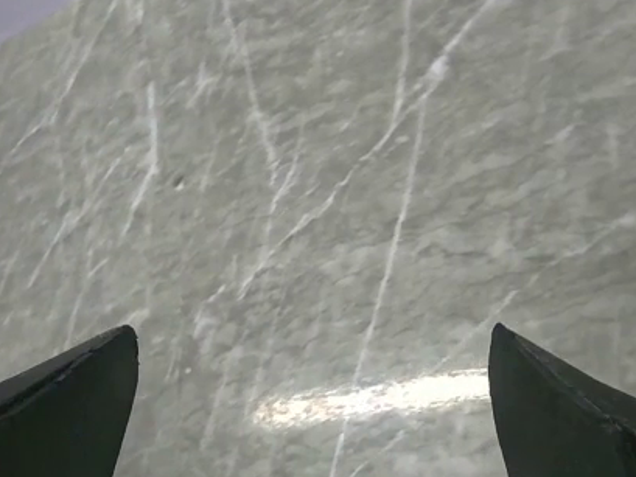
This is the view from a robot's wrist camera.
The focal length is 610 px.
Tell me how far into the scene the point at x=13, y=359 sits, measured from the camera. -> 22.4 inches
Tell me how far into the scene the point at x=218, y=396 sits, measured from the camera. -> 17.2 inches
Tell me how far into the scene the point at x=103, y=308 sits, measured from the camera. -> 20.7 inches
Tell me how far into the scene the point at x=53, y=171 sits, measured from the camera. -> 24.6 inches
